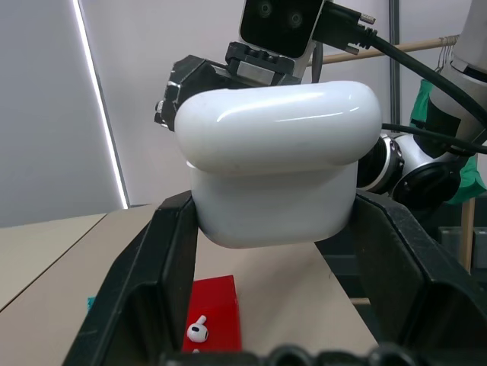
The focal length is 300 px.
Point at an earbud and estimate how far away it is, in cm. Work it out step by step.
Location: (196, 333)
Edge pixels: (193, 324), (207, 337)
Size in pixels = √((207 - 193)² + (337 - 324)²) = 19 px
Real size ≈ 1.6 cm
Distance = focal length × real size / size in pixels = 300 × 1.6 / 19 = 25.3 cm
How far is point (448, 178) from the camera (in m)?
0.281
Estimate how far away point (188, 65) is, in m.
0.129
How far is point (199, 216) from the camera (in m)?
0.089
